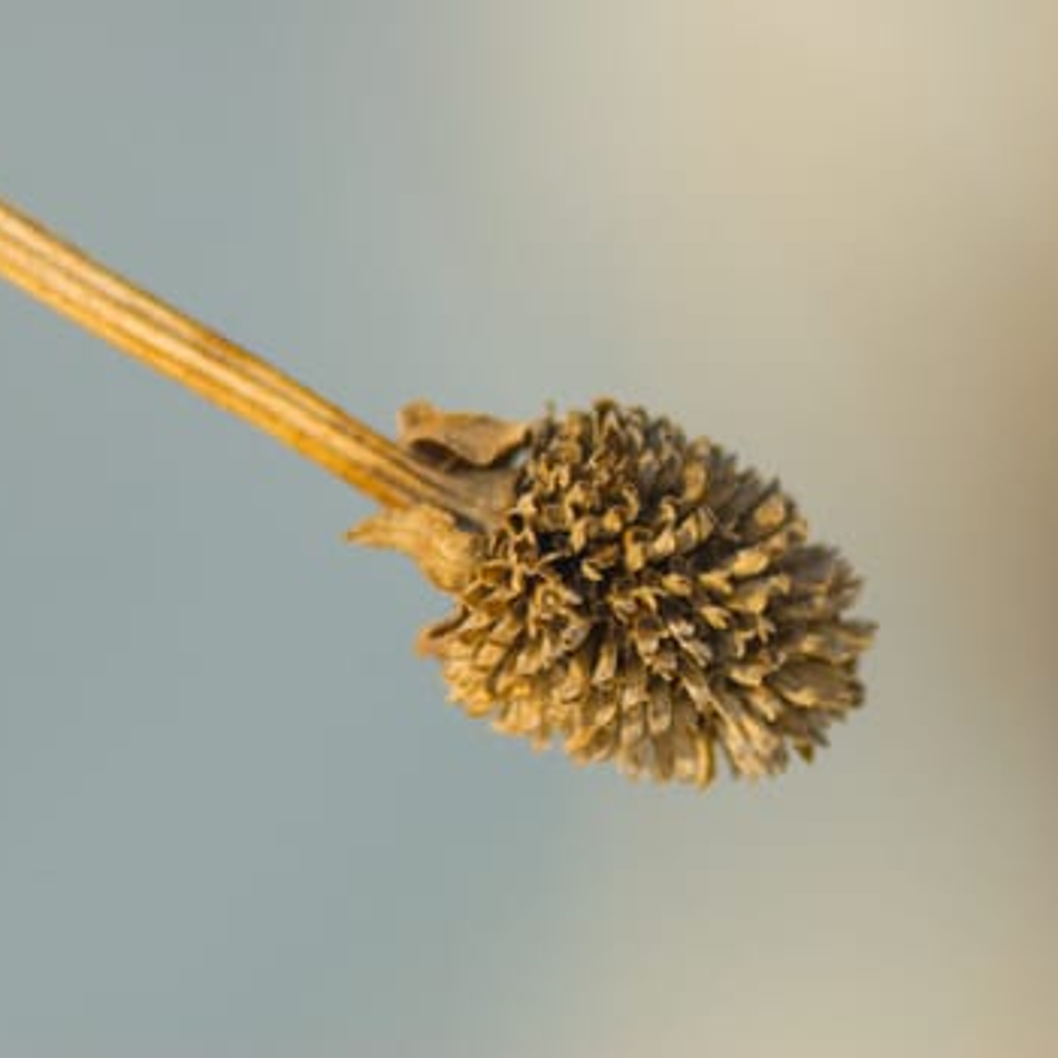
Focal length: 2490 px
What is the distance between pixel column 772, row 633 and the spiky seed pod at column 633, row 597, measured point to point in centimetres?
0.5
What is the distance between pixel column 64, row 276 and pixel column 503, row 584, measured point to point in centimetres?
1.8
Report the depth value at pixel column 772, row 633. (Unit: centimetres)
8.7
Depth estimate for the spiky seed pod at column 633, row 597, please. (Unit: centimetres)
8.5
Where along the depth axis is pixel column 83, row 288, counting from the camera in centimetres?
8.4
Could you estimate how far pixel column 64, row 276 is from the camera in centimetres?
8.4
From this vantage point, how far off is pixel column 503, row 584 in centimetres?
8.5
